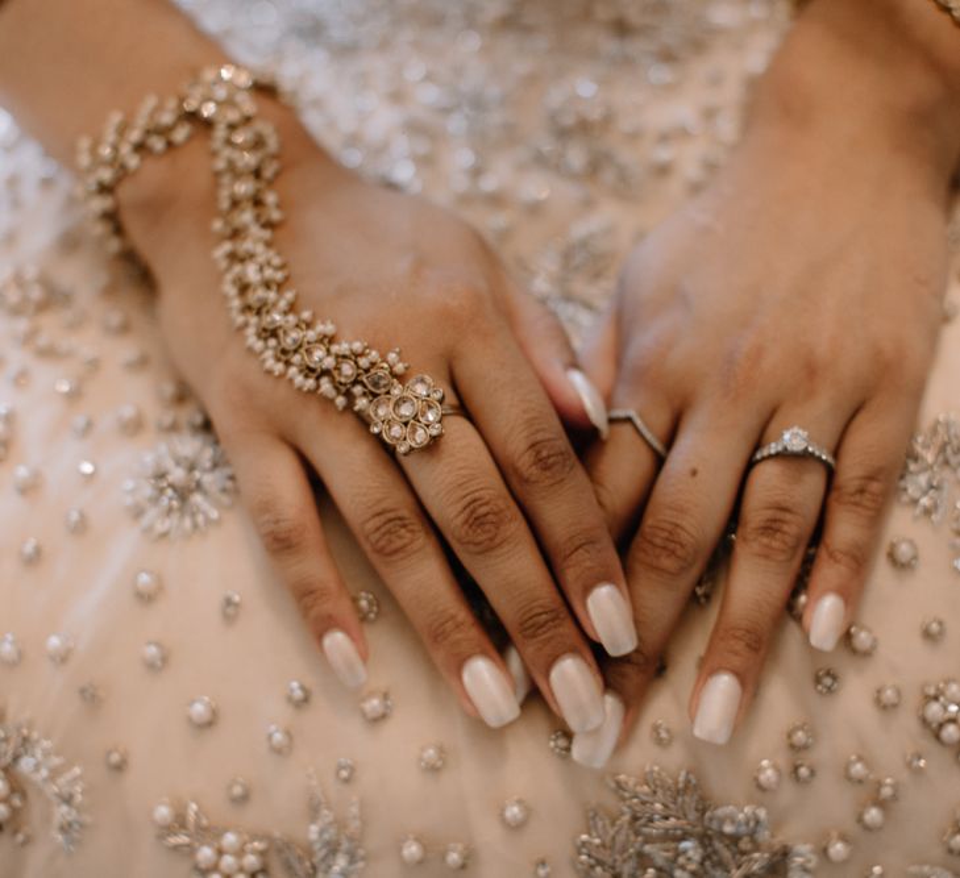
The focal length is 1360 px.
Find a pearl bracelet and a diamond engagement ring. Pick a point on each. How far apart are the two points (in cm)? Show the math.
Pearl bracelet: at (256, 252), depth ≈ 36.0 cm
Diamond engagement ring: at (794, 448), depth ≈ 33.4 cm
Offset in the image plane ≈ 14.5 cm
Depth offset = 36.0 - 33.4 = 2.6 cm
Distance = √(offset in the image plane² + depth offset²) = √(14.5² + 2.6²) = 14.7 cm
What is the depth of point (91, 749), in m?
0.331
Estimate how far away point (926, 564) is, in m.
0.331
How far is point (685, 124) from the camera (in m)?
0.416
